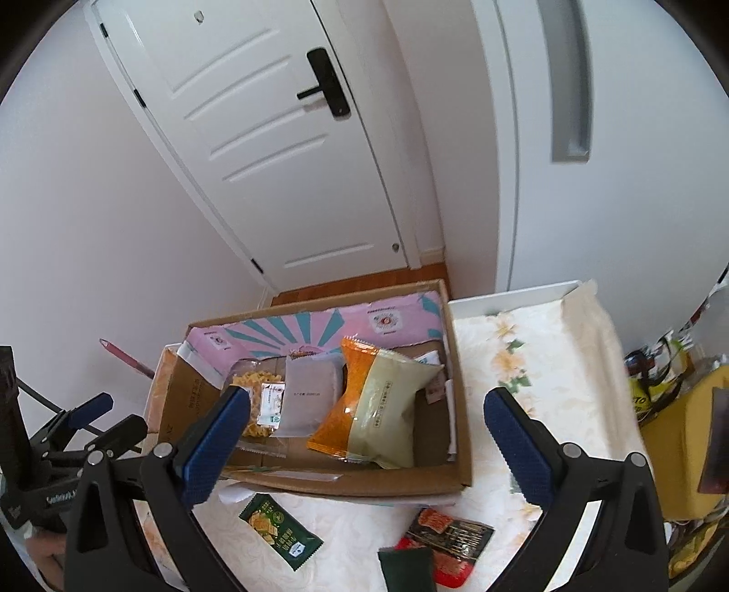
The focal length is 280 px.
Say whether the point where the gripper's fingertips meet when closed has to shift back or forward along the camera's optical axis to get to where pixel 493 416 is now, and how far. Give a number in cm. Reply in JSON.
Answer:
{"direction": "back", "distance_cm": 3.3}

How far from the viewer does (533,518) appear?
0.557 feet

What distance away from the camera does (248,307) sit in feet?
4.492

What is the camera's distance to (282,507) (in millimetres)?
246

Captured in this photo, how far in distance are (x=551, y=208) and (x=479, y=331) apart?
0.518 ft

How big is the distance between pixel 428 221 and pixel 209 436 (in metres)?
1.219

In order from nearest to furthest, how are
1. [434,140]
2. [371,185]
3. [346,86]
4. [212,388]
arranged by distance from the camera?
[212,388] < [434,140] < [346,86] < [371,185]

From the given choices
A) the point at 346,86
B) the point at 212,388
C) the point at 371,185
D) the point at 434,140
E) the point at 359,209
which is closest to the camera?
the point at 212,388

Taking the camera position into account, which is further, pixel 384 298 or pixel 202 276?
pixel 202 276

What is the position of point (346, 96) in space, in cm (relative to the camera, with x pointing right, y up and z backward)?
(-5.9, 70.8, -72.4)

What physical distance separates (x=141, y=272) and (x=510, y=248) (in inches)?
42.52

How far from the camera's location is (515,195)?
213 mm

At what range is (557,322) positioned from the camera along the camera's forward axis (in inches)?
10.65

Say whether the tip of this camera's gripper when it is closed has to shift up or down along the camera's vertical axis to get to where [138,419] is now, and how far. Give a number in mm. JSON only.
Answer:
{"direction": "down", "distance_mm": 35}

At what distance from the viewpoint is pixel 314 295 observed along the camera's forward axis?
148.1cm

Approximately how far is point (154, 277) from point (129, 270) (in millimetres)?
118

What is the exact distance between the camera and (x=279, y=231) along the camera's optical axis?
1.209 meters

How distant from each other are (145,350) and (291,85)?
3.383 feet

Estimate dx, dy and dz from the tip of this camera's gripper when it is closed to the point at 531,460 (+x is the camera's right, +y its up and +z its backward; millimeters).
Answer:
(49, -8, 65)

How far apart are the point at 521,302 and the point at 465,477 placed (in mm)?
214

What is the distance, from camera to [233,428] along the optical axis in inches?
3.50

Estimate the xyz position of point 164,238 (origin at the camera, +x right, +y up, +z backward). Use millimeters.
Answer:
(-786, 284, -869)

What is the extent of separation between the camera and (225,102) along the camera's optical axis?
2.293 feet

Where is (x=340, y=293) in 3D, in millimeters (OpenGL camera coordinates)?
(-127, 93, -1436)

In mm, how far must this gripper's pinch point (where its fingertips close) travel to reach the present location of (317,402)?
166

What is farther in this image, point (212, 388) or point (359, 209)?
point (359, 209)

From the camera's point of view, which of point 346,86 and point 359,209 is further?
point 359,209
